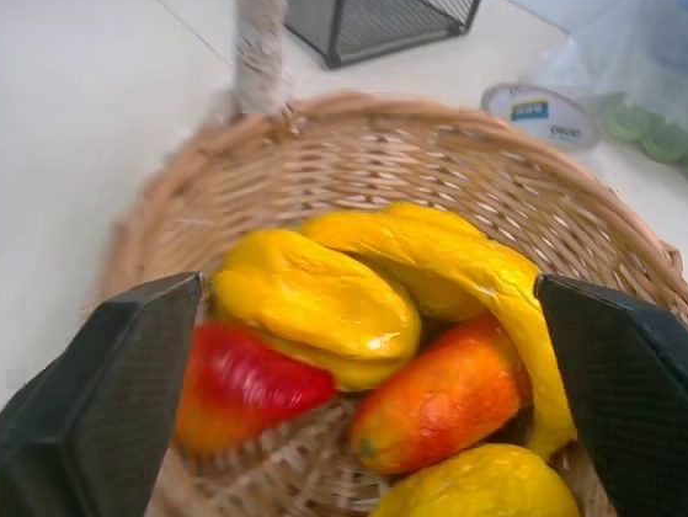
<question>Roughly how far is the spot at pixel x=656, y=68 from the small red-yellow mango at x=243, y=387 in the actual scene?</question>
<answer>419 mm</answer>
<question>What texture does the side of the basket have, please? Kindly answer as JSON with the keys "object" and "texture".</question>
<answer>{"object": "basket", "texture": "woven"}</answer>
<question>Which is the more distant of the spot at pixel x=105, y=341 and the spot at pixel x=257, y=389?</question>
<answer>The spot at pixel x=257, y=389</answer>
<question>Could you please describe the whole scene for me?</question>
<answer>A basket holds several glossy fruit-like items in yellow, orange and red. Two dark gripper fingers reach in from the left and right edges. Behind the basket there are a dark container, a roundish item with a blue and yellow label, and a clear plastic bag with green items in it.</answer>
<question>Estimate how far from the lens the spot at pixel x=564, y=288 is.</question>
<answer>91 mm</answer>
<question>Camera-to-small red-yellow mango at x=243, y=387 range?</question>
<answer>169 mm</answer>
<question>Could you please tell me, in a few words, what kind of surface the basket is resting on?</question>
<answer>A smooth, whitish flat surface</answer>
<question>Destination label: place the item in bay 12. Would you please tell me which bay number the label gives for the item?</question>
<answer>The label says the item should go in bay 12.</answer>
